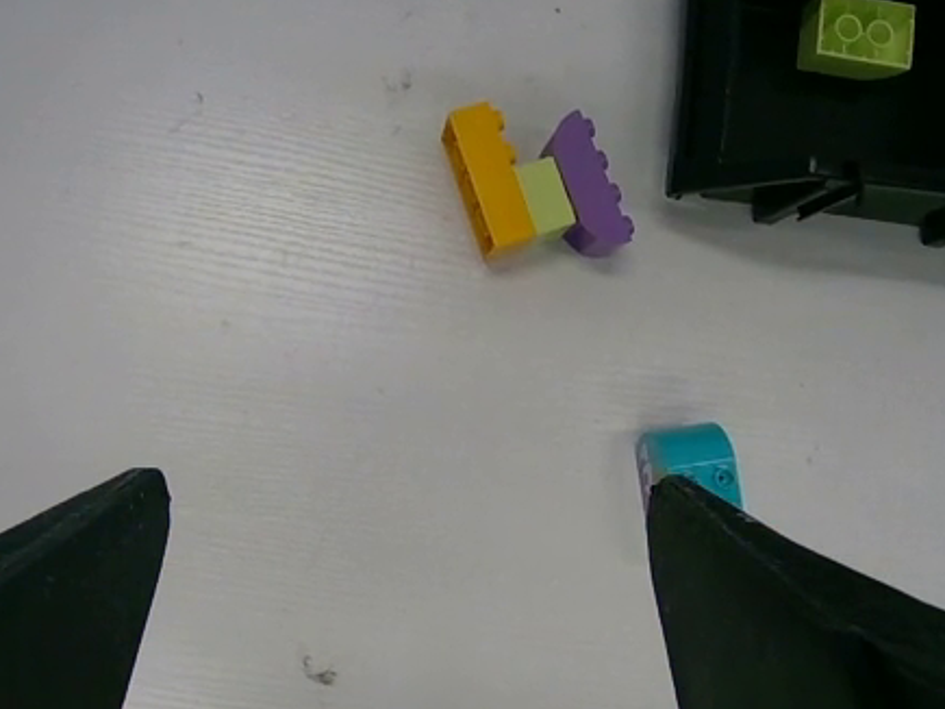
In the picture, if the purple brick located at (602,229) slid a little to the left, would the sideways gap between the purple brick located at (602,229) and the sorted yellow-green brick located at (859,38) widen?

yes

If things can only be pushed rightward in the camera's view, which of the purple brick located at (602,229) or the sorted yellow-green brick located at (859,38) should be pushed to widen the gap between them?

the sorted yellow-green brick

